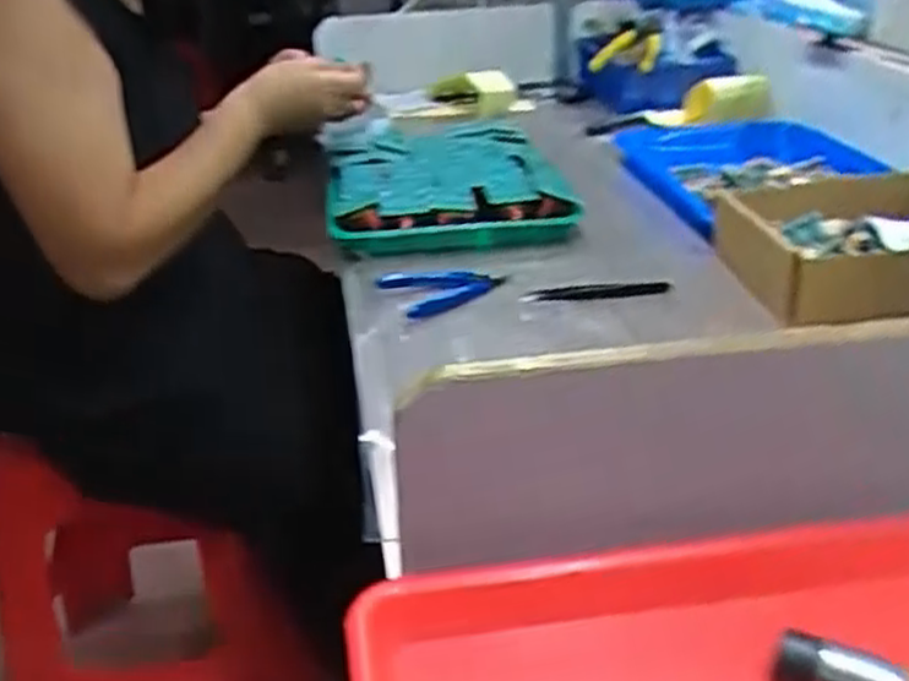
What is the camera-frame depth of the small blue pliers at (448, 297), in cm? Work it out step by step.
Edge pixels: (375, 285), (506, 278)
Physical size across the line of sight ≈ 11.4 cm
Apparent size = √((506 − 375)² + (285 − 278)²) = 131 px
Focal length ≈ 940 px
Distance from the camera = focal length × physical size / apparent size = 940 × 11.4 / 131 = 81.8 cm
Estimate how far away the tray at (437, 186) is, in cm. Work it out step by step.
Edge pixels: (326, 225), (581, 205)
Physical size across the line of sight ≈ 27.6 cm
Apparent size = √((581 − 326)² + (225 − 205)²) = 256 px
Distance from the camera = focal length × physical size / apparent size = 940 × 27.6 / 256 = 101.3 cm
